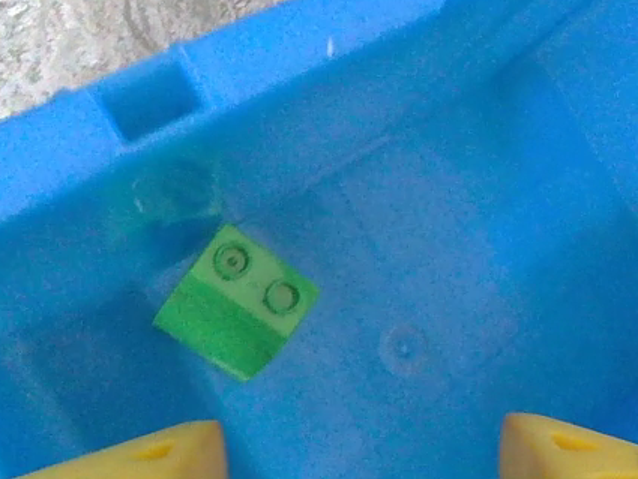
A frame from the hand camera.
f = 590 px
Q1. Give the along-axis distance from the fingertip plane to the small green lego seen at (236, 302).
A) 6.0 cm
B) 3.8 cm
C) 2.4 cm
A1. A

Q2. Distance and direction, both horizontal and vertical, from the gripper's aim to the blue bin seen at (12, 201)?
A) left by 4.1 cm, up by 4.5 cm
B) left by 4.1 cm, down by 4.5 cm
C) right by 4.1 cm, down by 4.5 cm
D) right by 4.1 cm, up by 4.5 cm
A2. A

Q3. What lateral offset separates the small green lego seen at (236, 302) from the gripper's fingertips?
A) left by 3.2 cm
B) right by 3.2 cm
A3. A

